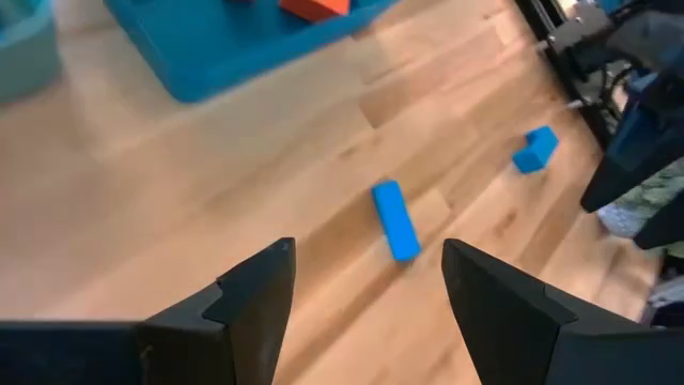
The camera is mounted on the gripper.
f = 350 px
**Tell me the actual length of the blue block near [390, 204].**
It measures roughly 7.9 cm.

**From this photo, how wide is the blue block near [390, 204]?**
It measures about 2.7 cm.

